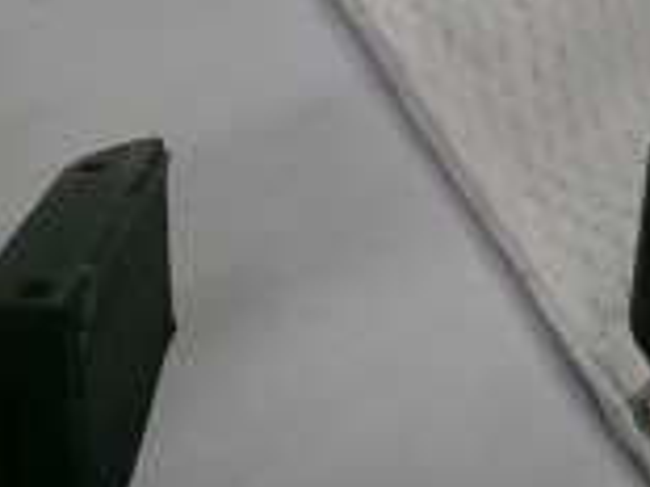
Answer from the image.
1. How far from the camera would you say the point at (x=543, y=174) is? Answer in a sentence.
The range from the camera to the point at (x=543, y=174) is 6.6 in.
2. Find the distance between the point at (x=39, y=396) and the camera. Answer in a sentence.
The distance between the camera and the point at (x=39, y=396) comes out to 2.9 in.
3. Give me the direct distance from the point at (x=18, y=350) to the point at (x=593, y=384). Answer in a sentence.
The real-world distance between the point at (x=18, y=350) and the point at (x=593, y=384) is approximately 4.4 in.
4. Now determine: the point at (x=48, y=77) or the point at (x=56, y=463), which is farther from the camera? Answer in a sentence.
Of the point at (x=48, y=77) and the point at (x=56, y=463), the one with the larger depth is the point at (x=48, y=77).
